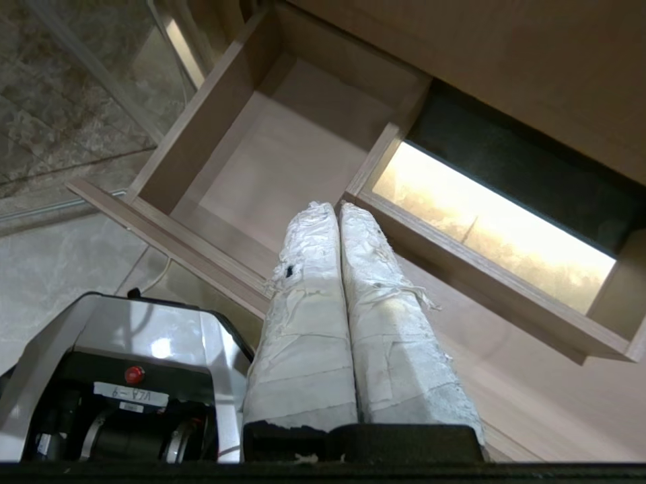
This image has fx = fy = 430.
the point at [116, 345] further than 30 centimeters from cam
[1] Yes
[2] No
1
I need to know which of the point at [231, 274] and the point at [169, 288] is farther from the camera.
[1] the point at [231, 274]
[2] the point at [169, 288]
2
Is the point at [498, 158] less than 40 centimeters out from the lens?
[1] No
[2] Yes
1
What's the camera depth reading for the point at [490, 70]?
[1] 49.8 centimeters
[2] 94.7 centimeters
1
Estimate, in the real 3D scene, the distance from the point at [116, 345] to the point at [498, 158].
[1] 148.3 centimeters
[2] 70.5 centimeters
2
